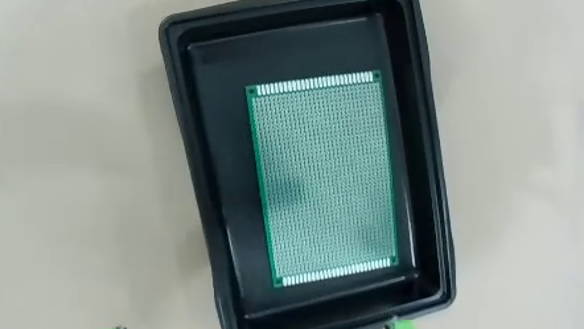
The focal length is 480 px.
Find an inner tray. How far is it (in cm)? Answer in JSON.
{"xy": [225, 50], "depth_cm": 25.6}
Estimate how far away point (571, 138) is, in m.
0.29
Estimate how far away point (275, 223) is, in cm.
27.7
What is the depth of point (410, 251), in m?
0.29
